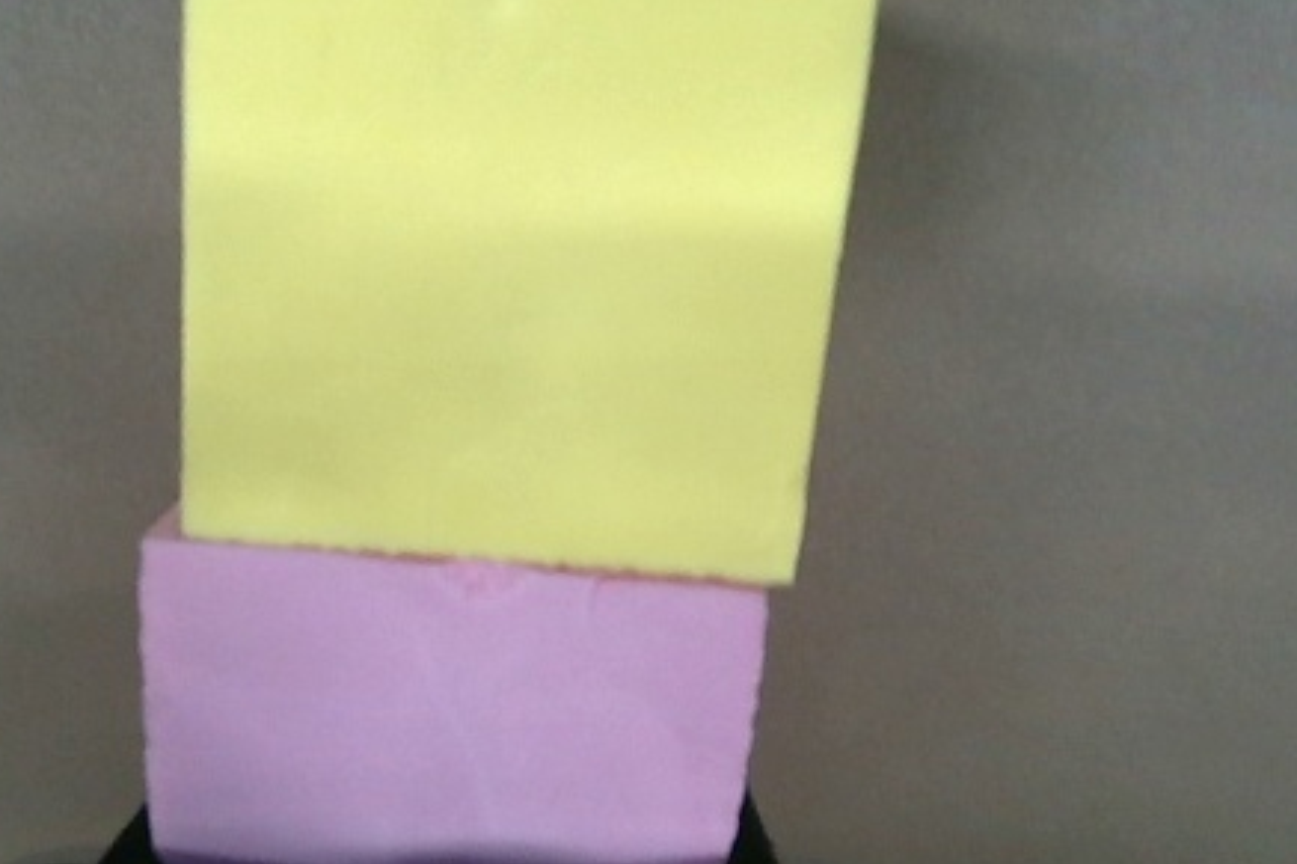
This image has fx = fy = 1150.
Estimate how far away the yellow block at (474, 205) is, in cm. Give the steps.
Actual size ≈ 5.7 cm
Opposite edges: (185, 185), (842, 232)
Size in the image = √((842 - 185)² + (232 - 185)²) = 659 px
Depth = focal length × actual size / size in the image = 1150 × 5.7 / 659 = 9.9 cm
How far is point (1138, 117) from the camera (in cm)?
15.3
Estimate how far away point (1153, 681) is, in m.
0.174
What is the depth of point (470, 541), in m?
0.107
